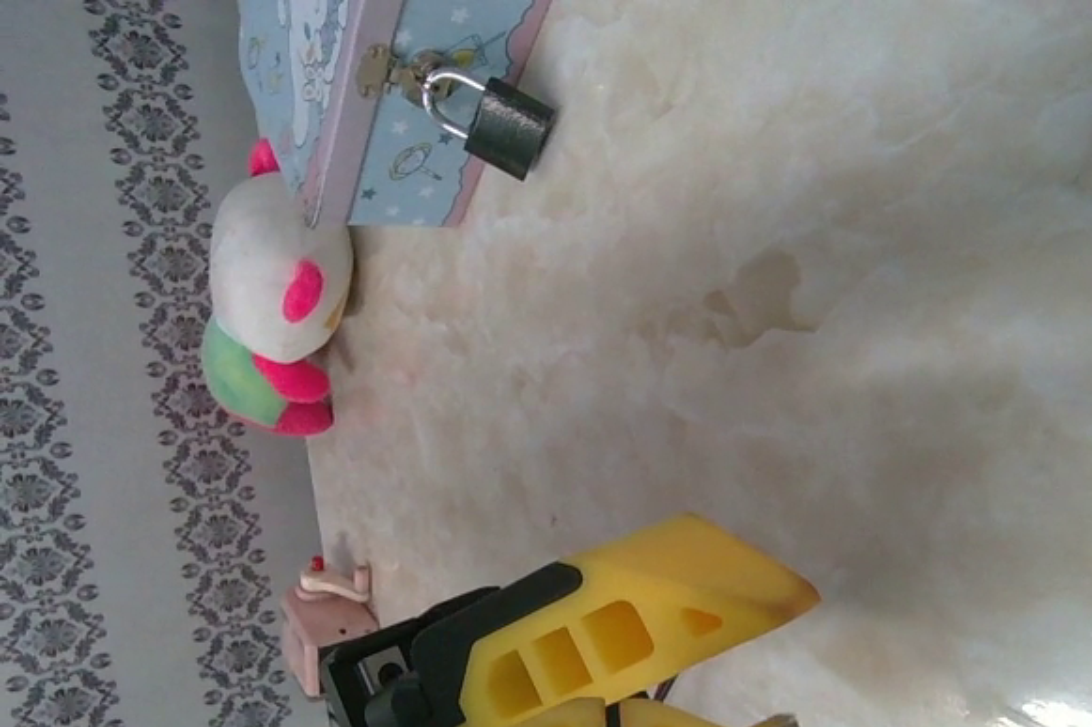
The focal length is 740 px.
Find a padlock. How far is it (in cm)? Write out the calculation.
Pixel: (508, 132)
Edges: (423, 84), (543, 147)
Apparent span = √((543 - 423)² + (147 - 84)²) = 136 px
True span ≈ 5.3 cm
Distance from the camera = focal length · true span / apparent span = 740 · 5.3 / 136 = 28.8 cm
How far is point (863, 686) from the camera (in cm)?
22.4
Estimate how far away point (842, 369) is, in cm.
21.3
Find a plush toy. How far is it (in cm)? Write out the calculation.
Pixel: (277, 271)
Edges: (212, 279), (346, 297)
Apparent span = √((346 - 212)² + (297 - 279)²) = 135 px
True span ≈ 8.2 cm
Distance from the camera = focal length · true span / apparent span = 740 · 8.2 / 135 = 44.9 cm
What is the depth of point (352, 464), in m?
0.561
